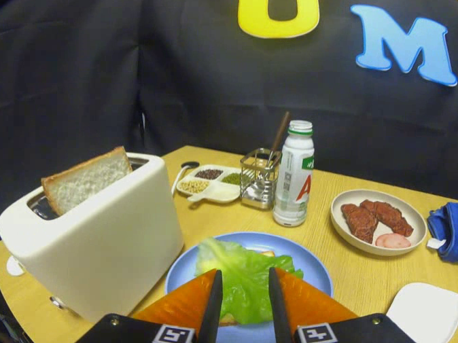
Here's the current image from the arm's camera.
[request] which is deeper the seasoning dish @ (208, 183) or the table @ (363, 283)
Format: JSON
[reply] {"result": "seasoning dish"}
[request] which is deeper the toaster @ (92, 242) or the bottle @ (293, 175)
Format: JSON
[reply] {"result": "bottle"}
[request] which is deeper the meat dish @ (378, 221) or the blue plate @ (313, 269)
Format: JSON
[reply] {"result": "meat dish"}
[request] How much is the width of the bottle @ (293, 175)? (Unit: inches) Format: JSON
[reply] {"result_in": 2.3}
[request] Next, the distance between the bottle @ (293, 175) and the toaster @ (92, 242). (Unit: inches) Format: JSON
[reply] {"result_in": 12.3}
